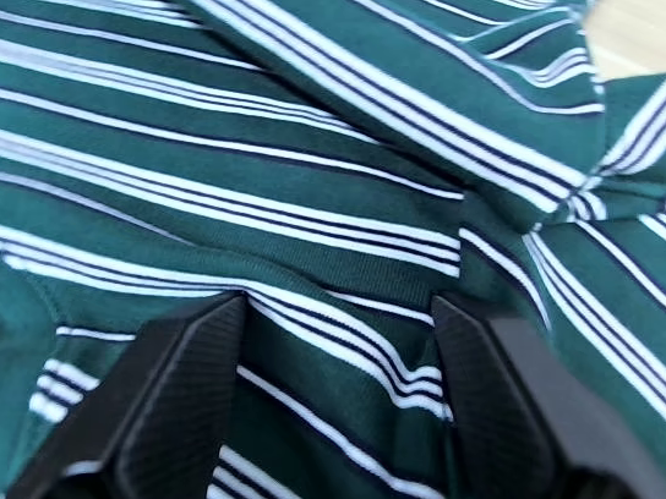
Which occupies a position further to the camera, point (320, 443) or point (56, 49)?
point (56, 49)

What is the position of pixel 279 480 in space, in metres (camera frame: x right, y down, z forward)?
(-0.012, 0.052, 0.082)

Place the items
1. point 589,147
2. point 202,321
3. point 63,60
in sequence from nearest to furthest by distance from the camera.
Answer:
1. point 202,321
2. point 589,147
3. point 63,60

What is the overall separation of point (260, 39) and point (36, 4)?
0.286 ft

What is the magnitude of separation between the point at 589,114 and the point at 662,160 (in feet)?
0.082

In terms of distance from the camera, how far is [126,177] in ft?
0.373

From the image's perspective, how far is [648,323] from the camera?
0.094 m

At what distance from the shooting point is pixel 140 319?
0.317ft

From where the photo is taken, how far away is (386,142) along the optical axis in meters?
0.112

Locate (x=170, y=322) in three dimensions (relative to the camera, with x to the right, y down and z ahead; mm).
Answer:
(-32, 14, 74)

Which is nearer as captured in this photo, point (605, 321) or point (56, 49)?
point (605, 321)

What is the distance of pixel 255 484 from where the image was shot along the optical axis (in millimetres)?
81

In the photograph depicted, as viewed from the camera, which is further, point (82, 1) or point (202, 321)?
point (82, 1)

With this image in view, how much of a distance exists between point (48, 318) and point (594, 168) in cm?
14.7

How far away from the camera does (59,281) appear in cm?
10.2

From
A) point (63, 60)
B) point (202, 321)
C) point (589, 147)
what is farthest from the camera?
point (63, 60)

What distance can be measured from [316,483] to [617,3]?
0.197 metres

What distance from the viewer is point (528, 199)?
0.095 m

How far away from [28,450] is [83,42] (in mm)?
130

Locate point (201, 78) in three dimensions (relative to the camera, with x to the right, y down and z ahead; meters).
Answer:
(-0.043, -0.056, 0.125)

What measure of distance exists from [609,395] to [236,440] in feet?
0.296

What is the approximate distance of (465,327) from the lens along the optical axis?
0.074m

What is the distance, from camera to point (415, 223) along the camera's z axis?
10.3 centimetres
